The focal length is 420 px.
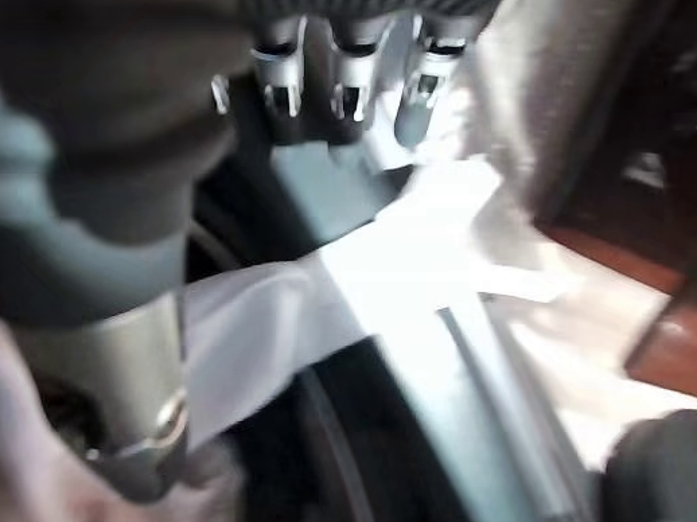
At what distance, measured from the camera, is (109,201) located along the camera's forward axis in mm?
54

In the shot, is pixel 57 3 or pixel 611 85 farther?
pixel 611 85

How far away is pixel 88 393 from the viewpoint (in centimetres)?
7.1

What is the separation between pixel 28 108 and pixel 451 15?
78mm

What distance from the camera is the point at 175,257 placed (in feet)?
0.220

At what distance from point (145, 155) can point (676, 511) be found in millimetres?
344

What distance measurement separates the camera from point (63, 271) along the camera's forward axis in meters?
0.056

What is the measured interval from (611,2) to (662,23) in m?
0.059

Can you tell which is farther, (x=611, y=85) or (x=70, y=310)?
(x=611, y=85)

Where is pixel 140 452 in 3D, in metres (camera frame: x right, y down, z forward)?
(-0.042, 0.038, 0.081)

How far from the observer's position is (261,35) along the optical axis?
0.129 metres

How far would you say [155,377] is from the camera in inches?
2.96

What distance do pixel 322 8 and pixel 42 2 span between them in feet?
0.152

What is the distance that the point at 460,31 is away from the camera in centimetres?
12.1

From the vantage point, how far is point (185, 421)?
88 millimetres

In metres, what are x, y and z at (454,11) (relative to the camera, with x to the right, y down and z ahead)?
(0.019, -0.047, 0.083)
